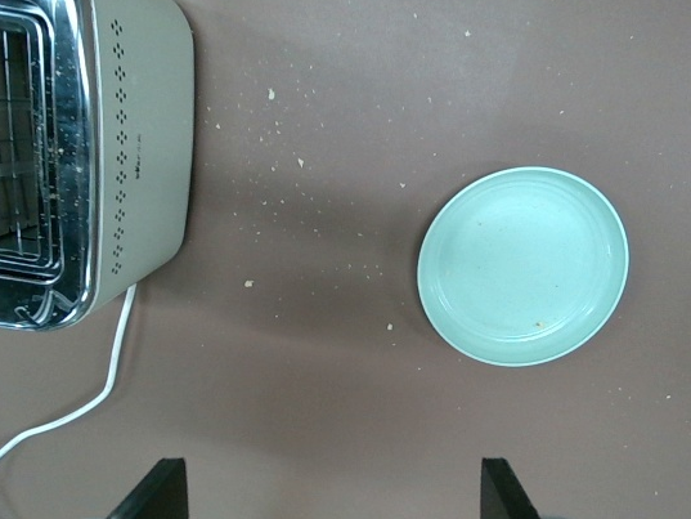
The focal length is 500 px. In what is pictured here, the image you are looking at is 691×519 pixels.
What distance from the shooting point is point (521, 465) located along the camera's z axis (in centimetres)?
55.2

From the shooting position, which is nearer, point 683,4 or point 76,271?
point 76,271

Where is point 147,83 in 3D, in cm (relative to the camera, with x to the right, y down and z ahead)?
(-14.0, -12.4, 36.2)

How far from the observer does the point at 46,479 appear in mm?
606

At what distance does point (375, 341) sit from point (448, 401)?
0.107 meters

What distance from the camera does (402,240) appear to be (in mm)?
490

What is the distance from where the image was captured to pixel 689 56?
1.391ft

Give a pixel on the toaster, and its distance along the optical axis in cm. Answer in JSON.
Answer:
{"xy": [131, 133], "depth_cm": 34.9}

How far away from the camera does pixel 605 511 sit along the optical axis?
1.841ft

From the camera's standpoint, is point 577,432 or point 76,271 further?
point 577,432

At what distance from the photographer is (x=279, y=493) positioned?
0.588 m

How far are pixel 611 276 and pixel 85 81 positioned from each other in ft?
1.495

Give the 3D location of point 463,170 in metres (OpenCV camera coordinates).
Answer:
(0.111, -0.083, 0.467)

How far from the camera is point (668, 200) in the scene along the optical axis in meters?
0.459

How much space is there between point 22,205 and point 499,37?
39.9 centimetres

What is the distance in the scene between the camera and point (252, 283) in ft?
1.688

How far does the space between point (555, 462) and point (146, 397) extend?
1.542 feet

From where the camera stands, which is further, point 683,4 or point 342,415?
point 342,415
